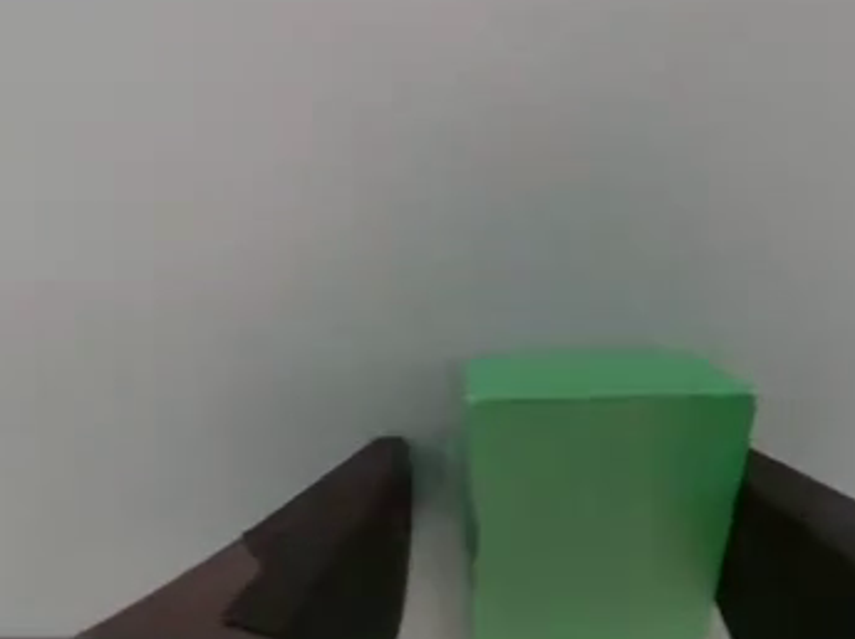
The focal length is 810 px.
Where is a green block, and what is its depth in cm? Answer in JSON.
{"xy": [605, 429], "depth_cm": 8.6}
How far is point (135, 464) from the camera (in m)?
0.11
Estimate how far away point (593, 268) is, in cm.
10.7
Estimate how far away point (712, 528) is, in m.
0.09
